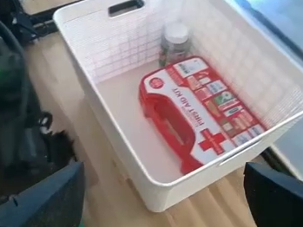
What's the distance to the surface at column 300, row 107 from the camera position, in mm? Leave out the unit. 462
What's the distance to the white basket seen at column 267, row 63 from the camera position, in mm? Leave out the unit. 495
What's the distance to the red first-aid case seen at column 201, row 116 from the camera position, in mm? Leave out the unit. 543
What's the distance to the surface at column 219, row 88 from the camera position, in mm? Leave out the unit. 583
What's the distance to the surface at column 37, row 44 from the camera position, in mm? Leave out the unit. 755
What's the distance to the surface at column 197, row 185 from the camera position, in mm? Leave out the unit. 469
